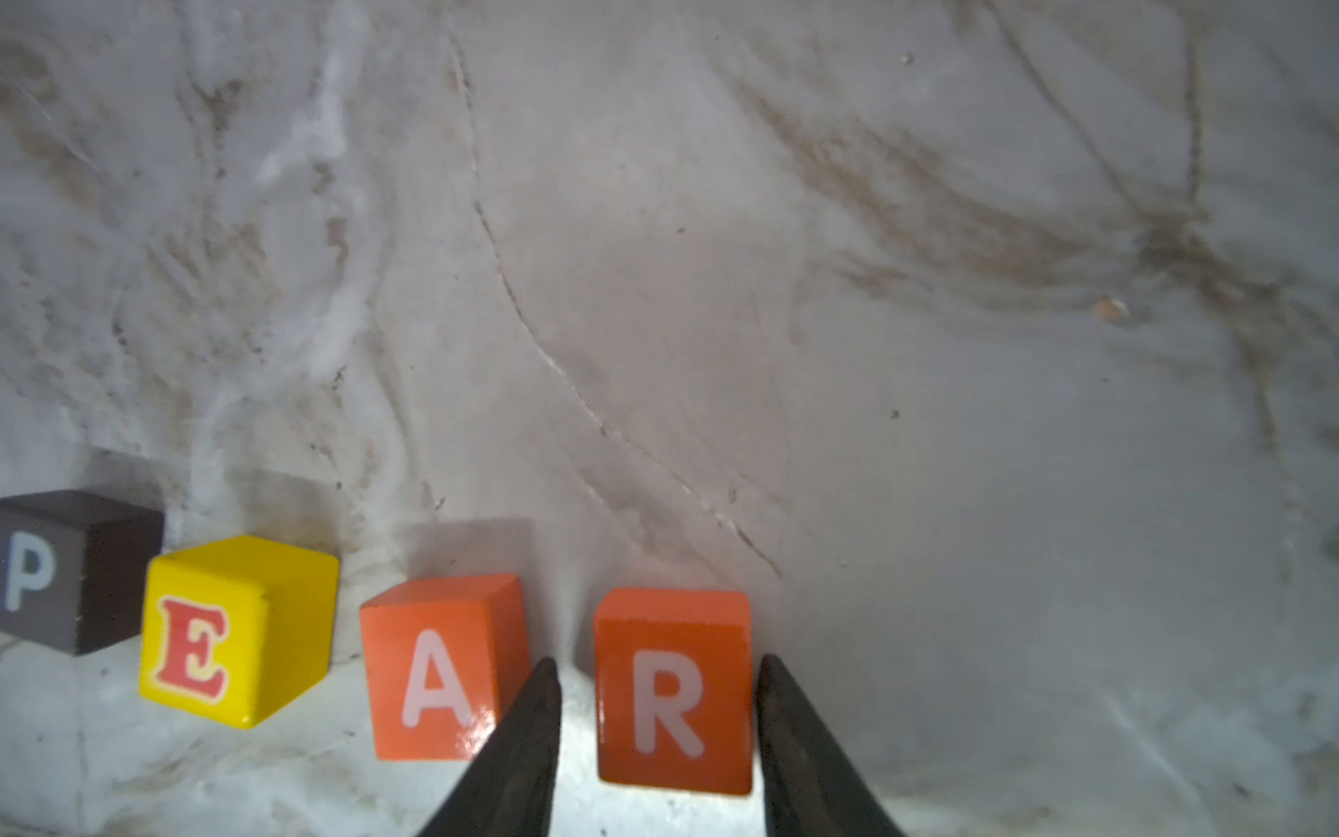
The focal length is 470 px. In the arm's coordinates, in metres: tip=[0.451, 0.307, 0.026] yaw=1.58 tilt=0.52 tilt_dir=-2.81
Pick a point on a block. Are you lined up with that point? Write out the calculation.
Block: at (239, 597)
Going straight down, the gripper lands at: (662, 683)
Error right in the picture ≈ -0.084 m
Error up in the picture ≈ 0.016 m
Picture right, in the arm's axes = (cos(yaw), sin(yaw)) = (cos(1.58), sin(1.58)) = (-0.009, 1.000)
Picture up, in the arm's axes = (-sin(yaw), cos(yaw)) = (-1.000, -0.009)
Move = error right * picture right + error up * picture up = -0.084 * (-0.009, 1.000) + 0.016 * (-1.000, -0.009) = (-0.015, -0.084) m
New position = tip + move = (0.451, 0.307) + (-0.015, -0.084) = (0.436, 0.223) m
Distance to move = sqrt((-0.015)^2 + (-0.084)^2) = 0.085 m
Lined up (within 0.02 m)? 0.085 >= 0.02, so no
